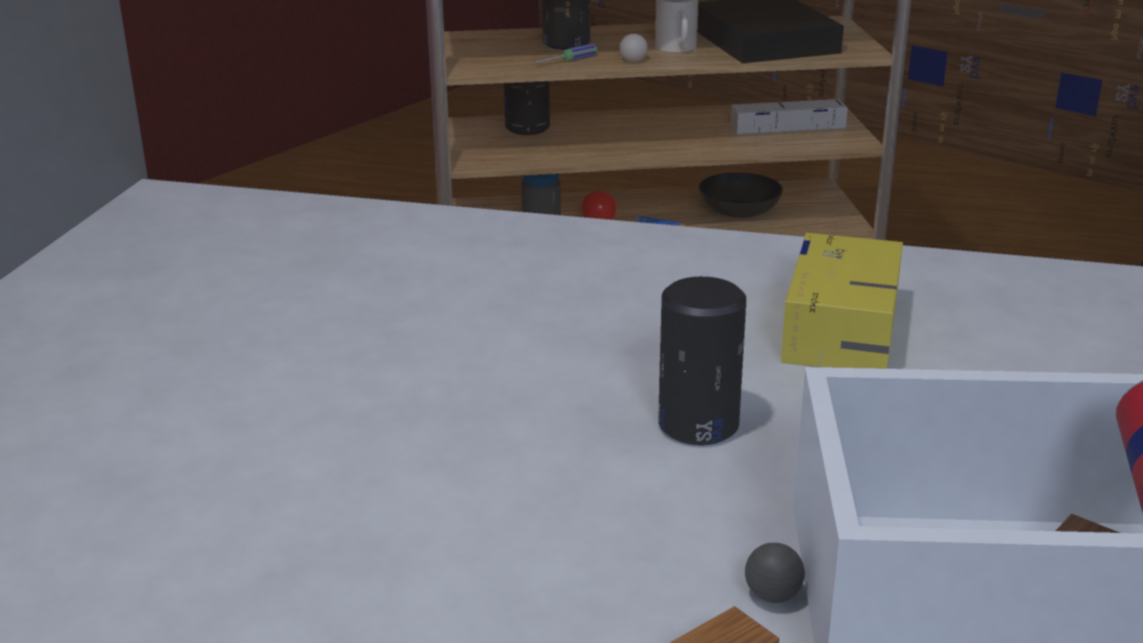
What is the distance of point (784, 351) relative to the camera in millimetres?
1198

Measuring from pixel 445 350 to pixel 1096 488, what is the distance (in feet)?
1.838

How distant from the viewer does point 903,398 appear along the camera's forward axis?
3.102 ft

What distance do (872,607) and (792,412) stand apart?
345mm

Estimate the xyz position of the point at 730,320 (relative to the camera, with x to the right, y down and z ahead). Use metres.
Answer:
(0.121, -0.001, 1.035)

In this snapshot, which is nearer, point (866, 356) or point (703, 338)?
point (703, 338)

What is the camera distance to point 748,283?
134.7cm

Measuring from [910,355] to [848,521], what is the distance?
17.88 inches

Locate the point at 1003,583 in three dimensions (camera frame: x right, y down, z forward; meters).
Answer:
(0.249, 0.151, 0.784)

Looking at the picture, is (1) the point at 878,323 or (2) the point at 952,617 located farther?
(1) the point at 878,323

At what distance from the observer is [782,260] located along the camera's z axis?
139.5cm

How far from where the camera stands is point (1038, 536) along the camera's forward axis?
0.777 meters

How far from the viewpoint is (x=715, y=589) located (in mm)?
925

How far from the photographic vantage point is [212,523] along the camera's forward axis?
3.269 feet

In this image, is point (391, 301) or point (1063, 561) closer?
point (1063, 561)

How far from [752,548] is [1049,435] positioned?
0.222 meters

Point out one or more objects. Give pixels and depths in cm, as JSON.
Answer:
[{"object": "can", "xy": [701, 359], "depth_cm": 104.5}]

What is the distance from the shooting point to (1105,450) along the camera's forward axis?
0.956 metres
